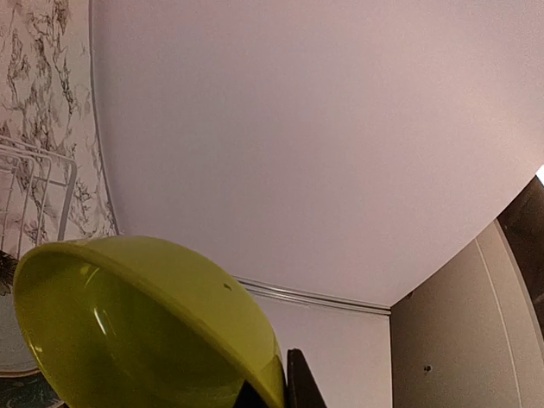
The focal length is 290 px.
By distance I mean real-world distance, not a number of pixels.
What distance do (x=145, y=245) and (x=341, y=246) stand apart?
690 millimetres

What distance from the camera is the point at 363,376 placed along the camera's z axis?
78.4 centimetres

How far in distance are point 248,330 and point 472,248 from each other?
219.7cm

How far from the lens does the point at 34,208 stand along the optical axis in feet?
1.178

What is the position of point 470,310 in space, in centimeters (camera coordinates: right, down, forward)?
(133.4, 71.0, 156.0)

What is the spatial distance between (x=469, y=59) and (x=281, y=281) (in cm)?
76.8

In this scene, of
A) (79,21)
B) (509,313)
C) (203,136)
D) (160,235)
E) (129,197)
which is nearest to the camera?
(79,21)

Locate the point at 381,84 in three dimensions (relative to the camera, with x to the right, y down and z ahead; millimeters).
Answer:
(177, -197, 426)

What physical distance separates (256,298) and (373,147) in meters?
0.605

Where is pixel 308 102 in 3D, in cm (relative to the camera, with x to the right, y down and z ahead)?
(6.1, -17.1, 46.8)

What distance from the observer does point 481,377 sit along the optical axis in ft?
4.060

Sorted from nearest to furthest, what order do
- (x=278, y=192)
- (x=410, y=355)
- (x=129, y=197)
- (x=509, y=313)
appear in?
1. (x=278, y=192)
2. (x=129, y=197)
3. (x=509, y=313)
4. (x=410, y=355)

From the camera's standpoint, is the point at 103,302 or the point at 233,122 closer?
the point at 103,302

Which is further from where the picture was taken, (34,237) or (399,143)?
(399,143)

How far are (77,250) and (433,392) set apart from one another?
2.317 m

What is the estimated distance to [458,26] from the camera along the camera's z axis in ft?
1.079

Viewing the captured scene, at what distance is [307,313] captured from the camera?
2.950ft

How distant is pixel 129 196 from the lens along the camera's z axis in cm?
67.6

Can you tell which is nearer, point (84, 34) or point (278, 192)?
point (84, 34)

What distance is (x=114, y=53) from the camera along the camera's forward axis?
41.4cm

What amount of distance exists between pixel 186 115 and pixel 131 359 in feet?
1.512

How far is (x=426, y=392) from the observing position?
160.8cm

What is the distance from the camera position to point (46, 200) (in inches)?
15.28
